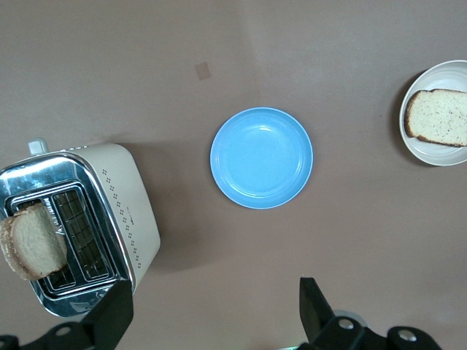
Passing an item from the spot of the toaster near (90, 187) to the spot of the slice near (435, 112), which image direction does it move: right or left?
right
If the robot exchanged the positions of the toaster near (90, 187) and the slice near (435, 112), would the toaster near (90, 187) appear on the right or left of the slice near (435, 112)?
right
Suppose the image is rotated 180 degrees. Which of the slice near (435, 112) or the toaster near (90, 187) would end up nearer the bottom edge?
the slice
